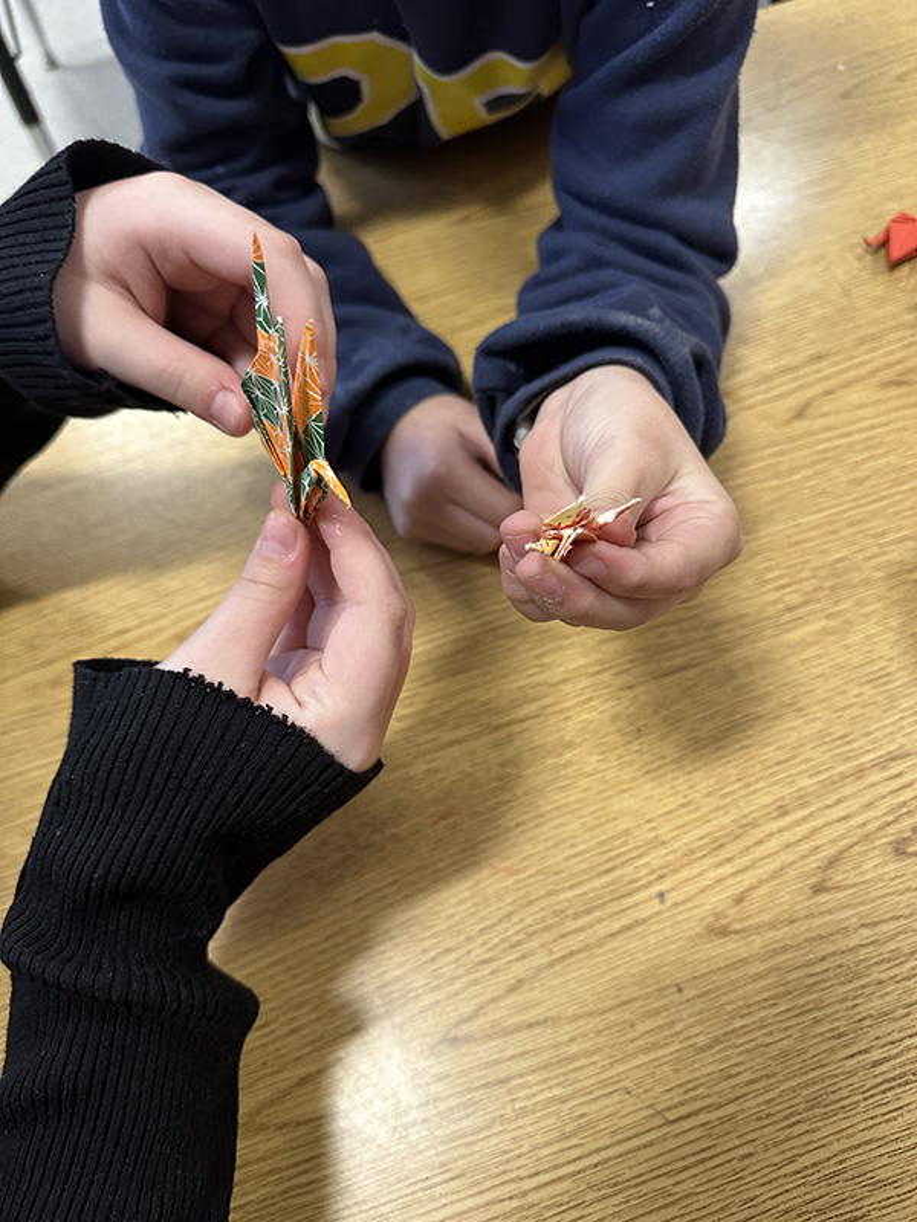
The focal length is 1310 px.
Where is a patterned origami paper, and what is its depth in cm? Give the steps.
Position in the image: (288, 405)
Opposite edges: (254, 237), (309, 521)
Span in pixels = √((309 - 254)² + (521 - 237)²) = 289 px
Actual span ≈ 9.0 cm
Depth = focal length × actual span / span in pixels = 1310 × 9.0 / 289 = 40.8 cm
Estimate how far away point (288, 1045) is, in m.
0.44
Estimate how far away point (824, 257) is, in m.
0.57
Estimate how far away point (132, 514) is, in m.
0.56
